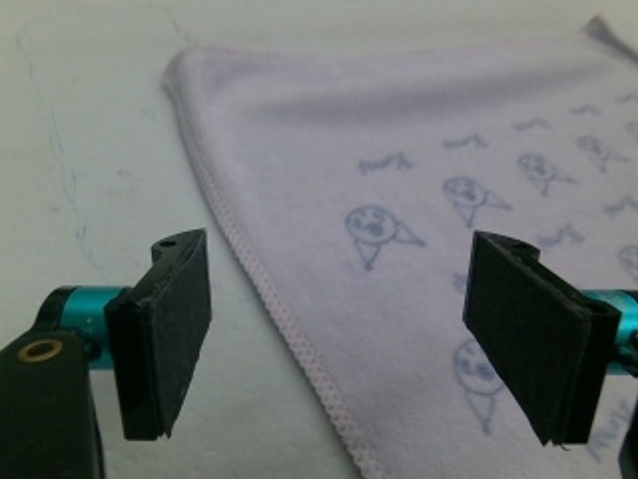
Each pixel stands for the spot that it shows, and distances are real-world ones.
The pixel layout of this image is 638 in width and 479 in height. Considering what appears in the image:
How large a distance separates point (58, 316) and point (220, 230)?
7.9 centimetres

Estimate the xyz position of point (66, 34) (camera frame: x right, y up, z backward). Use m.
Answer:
(-0.115, 0.093, -0.190)

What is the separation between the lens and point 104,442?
101 millimetres

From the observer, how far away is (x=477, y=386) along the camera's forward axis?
139 mm

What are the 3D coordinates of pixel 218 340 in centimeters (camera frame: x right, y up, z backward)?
(-2.9, -2.9, -12.4)

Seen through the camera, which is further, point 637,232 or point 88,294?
point 637,232

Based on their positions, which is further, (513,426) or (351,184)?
(351,184)

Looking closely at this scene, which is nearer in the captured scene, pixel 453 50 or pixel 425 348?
pixel 425 348

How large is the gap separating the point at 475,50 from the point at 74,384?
30.6 cm

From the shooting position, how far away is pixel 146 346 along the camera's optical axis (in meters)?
0.07

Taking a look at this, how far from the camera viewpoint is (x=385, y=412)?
0.12 m

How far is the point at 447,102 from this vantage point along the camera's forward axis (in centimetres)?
23.9

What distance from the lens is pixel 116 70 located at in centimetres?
18.4

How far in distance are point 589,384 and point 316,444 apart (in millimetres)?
70

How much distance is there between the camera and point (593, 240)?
7.82 inches

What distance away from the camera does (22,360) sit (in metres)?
0.06

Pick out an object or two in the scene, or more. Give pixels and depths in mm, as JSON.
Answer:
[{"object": "stitched hem", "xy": [274, 290], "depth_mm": 139}]

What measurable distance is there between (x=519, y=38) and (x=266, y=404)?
32.2 cm
